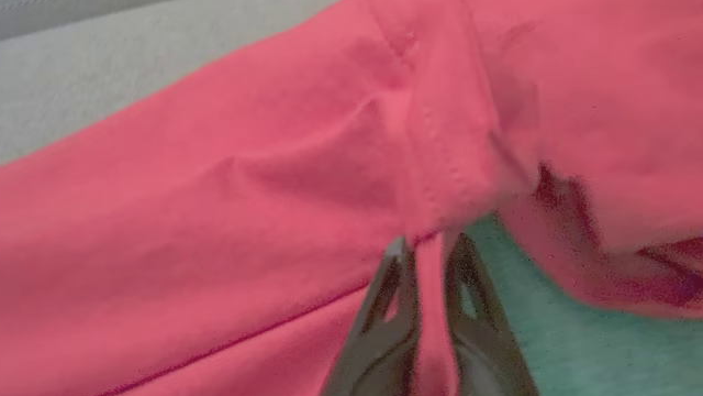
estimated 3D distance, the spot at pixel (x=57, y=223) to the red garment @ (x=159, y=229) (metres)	0.029
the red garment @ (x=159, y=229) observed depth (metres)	0.139
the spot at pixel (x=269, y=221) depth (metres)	0.133
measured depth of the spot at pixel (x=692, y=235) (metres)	0.101
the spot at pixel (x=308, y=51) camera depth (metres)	0.150
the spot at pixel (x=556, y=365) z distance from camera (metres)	0.121
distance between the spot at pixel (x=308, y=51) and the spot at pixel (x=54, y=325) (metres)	0.092
